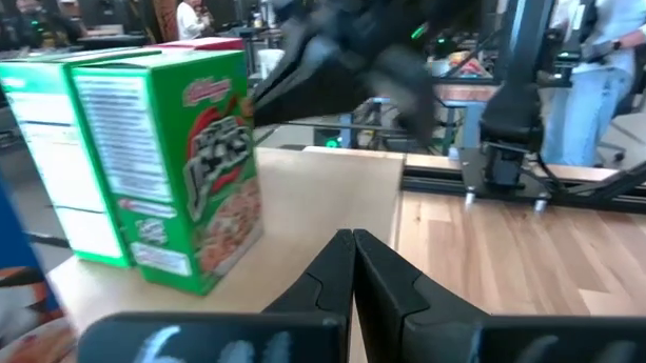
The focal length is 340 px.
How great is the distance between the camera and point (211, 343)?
0.035 m

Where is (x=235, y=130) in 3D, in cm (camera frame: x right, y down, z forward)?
(-5.0, -2.9, 19.4)

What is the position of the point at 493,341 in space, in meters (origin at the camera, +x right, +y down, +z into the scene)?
(0.018, 0.017, 0.035)

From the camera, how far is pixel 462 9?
25.1 centimetres

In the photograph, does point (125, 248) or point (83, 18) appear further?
point (83, 18)

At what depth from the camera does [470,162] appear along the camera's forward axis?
0.660m

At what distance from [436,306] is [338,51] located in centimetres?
19.5

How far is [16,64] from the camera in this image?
162 mm

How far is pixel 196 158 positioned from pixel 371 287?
120mm

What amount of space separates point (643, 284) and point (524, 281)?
0.133 metres

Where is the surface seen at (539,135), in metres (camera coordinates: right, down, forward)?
(0.325, -0.070, 0.508)

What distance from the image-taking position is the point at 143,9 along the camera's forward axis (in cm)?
359.3

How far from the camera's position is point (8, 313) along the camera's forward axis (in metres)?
0.128

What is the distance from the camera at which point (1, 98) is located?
2.551 meters

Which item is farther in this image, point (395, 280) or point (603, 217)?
point (603, 217)

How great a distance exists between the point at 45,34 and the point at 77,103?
3.768 meters

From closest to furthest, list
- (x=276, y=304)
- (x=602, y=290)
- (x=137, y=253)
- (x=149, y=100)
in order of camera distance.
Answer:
(x=276, y=304)
(x=149, y=100)
(x=137, y=253)
(x=602, y=290)

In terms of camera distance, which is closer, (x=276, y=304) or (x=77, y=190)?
(x=276, y=304)

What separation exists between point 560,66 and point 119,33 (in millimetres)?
3857

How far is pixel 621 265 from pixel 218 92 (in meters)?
0.513

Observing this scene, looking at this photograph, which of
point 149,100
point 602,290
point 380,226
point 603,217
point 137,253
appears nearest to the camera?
point 149,100

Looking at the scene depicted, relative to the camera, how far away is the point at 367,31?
0.725 ft

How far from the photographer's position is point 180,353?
1.39 inches
